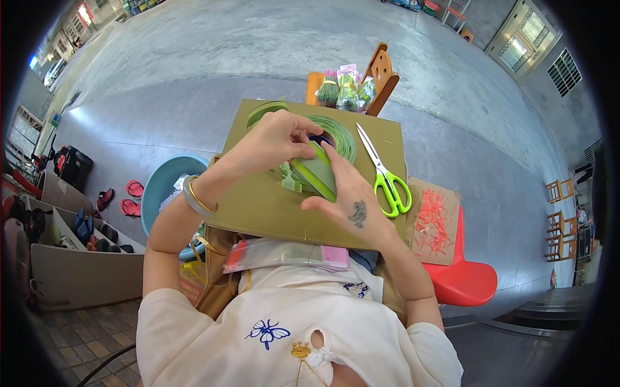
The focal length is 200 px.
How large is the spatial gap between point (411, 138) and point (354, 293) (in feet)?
3.498

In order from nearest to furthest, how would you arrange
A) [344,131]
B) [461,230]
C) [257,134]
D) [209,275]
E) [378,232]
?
[257,134]
[378,232]
[209,275]
[344,131]
[461,230]

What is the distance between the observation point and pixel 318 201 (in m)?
0.258

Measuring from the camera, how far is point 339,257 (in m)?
0.357

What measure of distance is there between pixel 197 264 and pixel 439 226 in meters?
0.842

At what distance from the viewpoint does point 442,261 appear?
0.576m

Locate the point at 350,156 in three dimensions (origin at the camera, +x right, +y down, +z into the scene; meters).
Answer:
(0.095, -0.078, 0.398)

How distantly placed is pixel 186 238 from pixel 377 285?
0.392 metres

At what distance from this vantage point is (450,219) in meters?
0.603

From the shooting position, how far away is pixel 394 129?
0.481 m

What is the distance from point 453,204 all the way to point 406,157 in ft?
1.601

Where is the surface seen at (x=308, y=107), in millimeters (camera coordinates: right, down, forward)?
(9, -243, 517)

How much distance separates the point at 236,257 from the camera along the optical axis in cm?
39.4

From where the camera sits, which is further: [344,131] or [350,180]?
[344,131]

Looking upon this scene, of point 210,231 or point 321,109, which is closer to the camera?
point 210,231

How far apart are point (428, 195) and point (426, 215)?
72 mm

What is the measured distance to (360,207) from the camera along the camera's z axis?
0.794 feet

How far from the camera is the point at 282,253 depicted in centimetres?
41.7

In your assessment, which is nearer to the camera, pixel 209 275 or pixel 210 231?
pixel 209 275

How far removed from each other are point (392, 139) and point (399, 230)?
0.236 meters

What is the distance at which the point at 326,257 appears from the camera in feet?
1.175

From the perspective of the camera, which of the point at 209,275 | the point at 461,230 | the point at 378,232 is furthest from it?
the point at 461,230

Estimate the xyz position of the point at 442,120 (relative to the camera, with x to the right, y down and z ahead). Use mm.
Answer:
(1001, -543, 1115)
